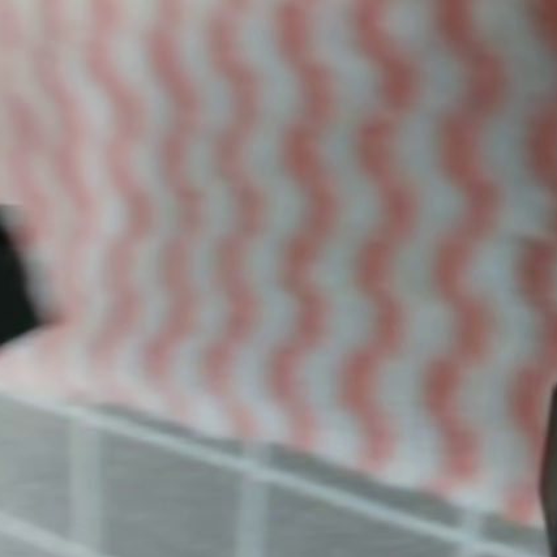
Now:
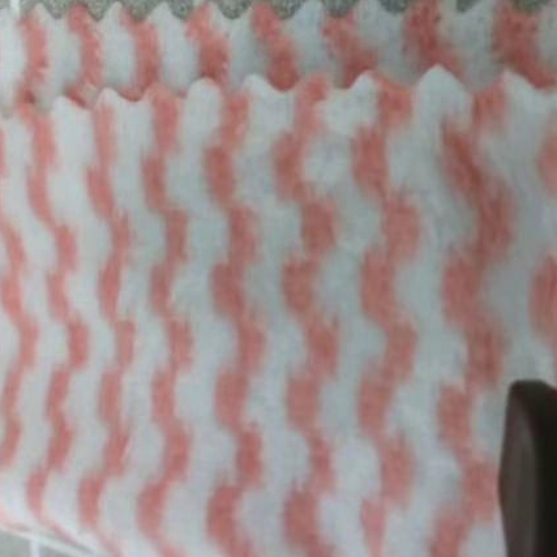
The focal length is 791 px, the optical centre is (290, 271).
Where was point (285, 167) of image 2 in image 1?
[362, 20]
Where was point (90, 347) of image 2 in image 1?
[146, 213]
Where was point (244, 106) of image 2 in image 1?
out of view
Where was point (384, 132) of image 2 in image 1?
out of view
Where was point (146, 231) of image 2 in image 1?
[210, 92]
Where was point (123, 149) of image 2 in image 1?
[189, 7]
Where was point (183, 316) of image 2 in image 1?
[246, 177]
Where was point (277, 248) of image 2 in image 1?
[349, 105]
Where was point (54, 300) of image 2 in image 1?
[108, 167]
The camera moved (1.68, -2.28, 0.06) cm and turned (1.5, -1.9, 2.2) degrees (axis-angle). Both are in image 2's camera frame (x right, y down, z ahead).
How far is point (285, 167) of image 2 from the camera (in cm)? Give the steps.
In image 1: (362, 20)
Lens distortion: small
Without the rotation = (362, 20) rotated by (-1.5, 1.9, -2.2) degrees = (379, 39)
Parallax in y = 39 − 167 = -128 px
Pixels from centre = 39 − 271 = -232 px
Depth = (focal length × move down − pixels from centre × move ahead) / parallax = (791 × (-2.28) − (-232) × 0.06) / (-128) = (-1803.48 − (-13.92)) / (-128) = -1789.56 / (-128) = 14.0 cm
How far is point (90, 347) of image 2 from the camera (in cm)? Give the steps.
In image 1: (146, 213)
Lens distortion: small
Without the rotation = (146, 213) rotated by (-1.5, 1.9, -2.2) degrees = (171, 239)
Parallax in y = 239 − 347 = -108 px
Pixels from centre = 239 − 271 = -32 px
Depth = (focal length × move down − pixels from centre × move ahead) / parallax = (791 × (-2.28) − (-32) × 0.06) / (-108) = (-1803.48 − (-1.92)) / (-108) = -1801.56 / (-108) = 16.7 cm
